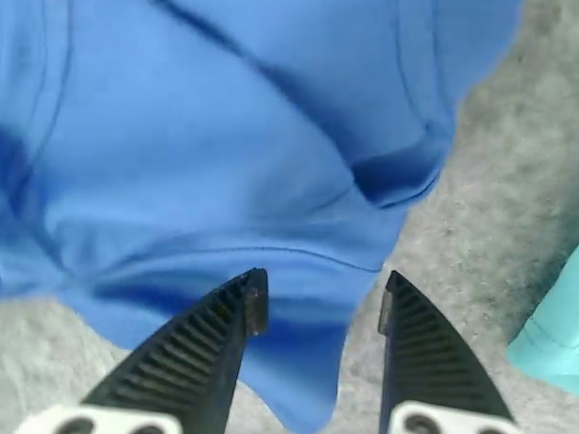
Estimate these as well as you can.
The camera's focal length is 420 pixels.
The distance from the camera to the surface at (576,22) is 12.4 cm.
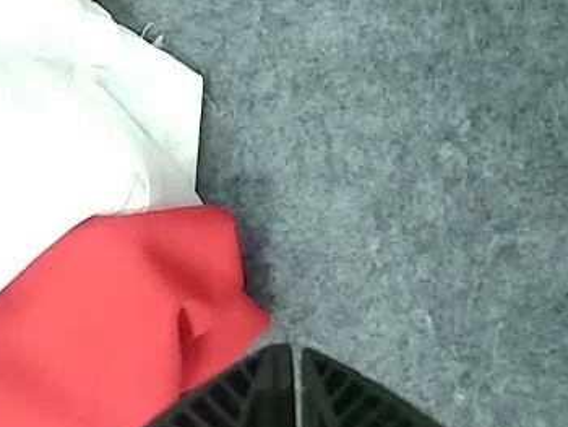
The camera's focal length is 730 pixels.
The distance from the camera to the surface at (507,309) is 25.0 cm.
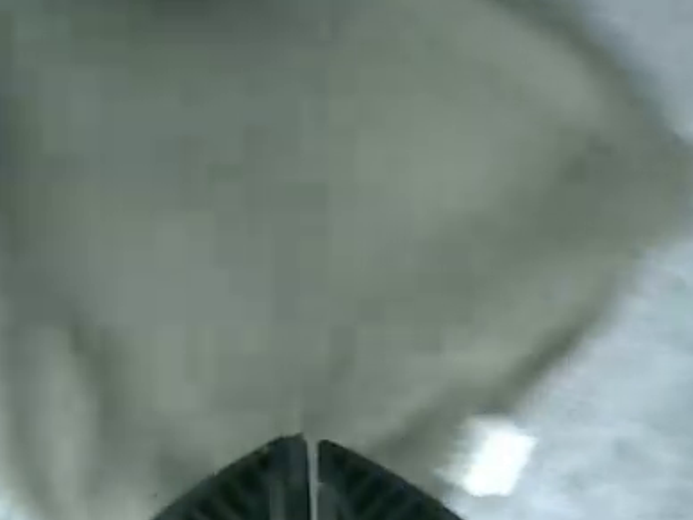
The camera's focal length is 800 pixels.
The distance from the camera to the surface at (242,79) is 18.5 cm.
